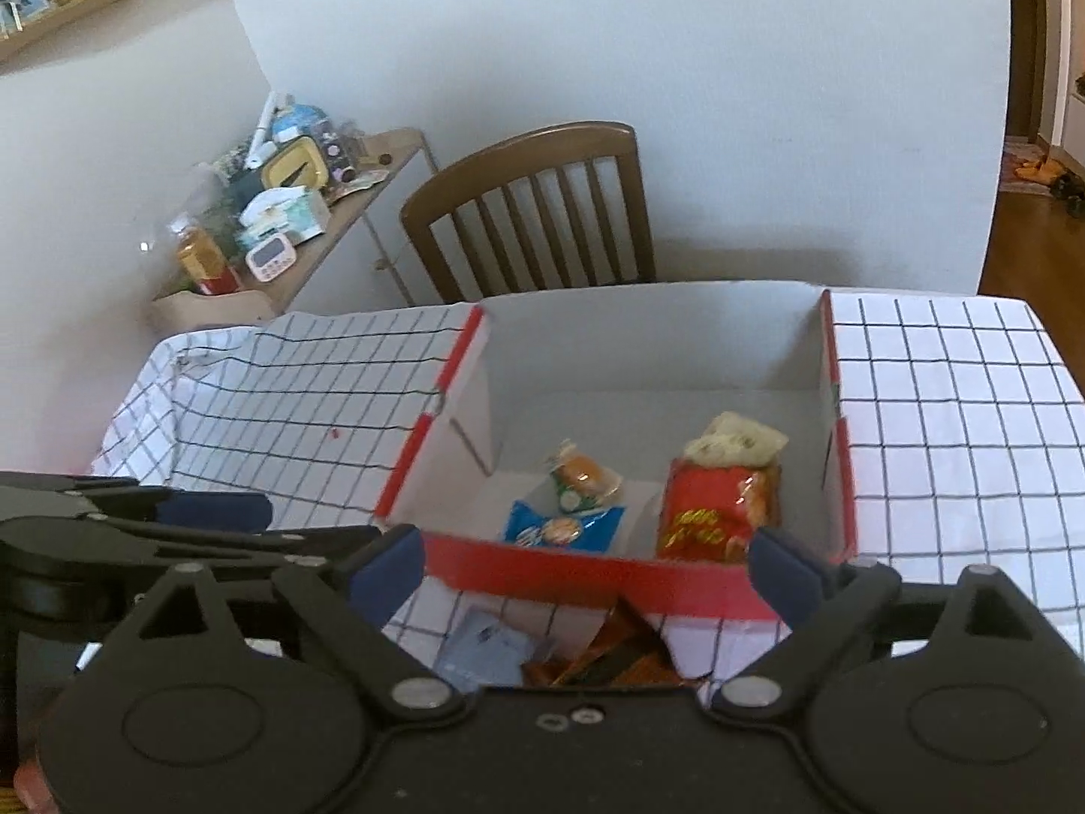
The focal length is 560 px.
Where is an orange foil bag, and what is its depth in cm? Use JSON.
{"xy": [715, 508], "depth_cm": 32.6}
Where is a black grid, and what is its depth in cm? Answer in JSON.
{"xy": [978, 447], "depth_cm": 36.5}
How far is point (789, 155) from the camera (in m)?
1.03
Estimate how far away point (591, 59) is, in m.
0.95
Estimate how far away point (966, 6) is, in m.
0.67
